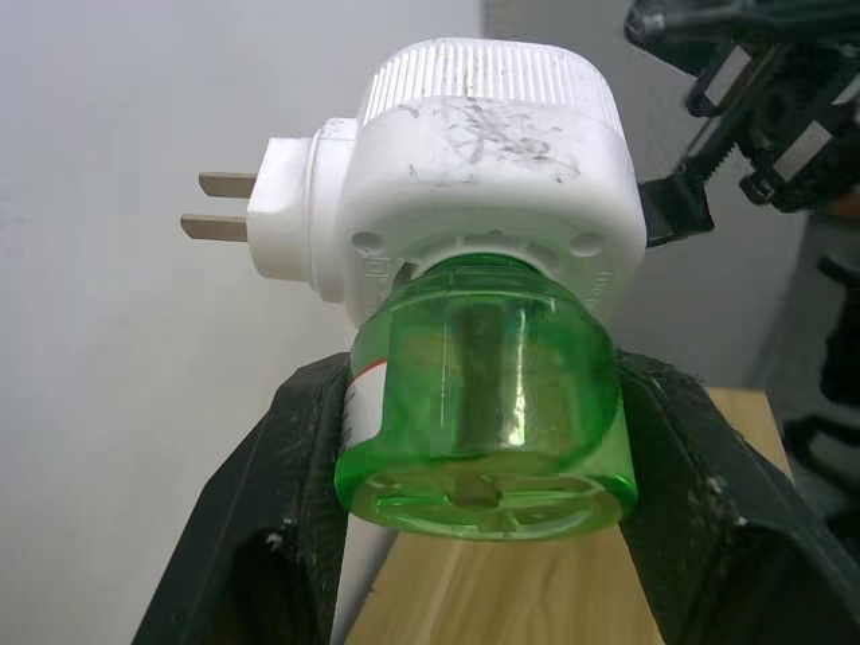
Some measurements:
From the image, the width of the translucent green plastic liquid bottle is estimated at 3.7 centimetres.
